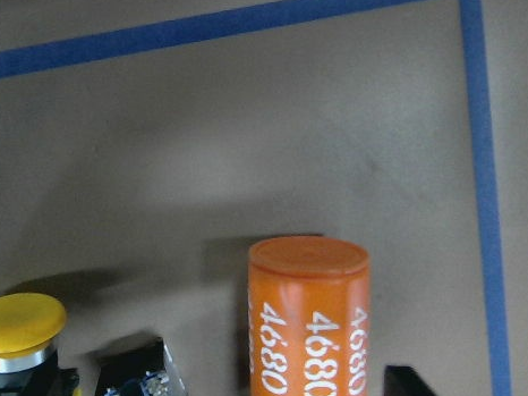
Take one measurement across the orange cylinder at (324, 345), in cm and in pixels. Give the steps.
True size ≈ 4.5 cm
Endpoints: (249, 345), (368, 345)
Size in the image = 368 − 249 = 119 px
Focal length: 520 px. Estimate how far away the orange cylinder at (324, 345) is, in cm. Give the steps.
Distance from the camera = focal length × true size ÷ size in the image = 520 × 4.5 ÷ 119 = 19.7 cm
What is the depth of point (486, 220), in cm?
23.4
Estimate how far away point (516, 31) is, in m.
0.220
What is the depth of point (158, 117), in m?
0.212
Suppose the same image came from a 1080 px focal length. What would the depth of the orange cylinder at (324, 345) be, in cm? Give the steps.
Distance from the camera = focal length × true size ÷ size in the image = 1080 × 4.5 ÷ 119 = 40.8 cm
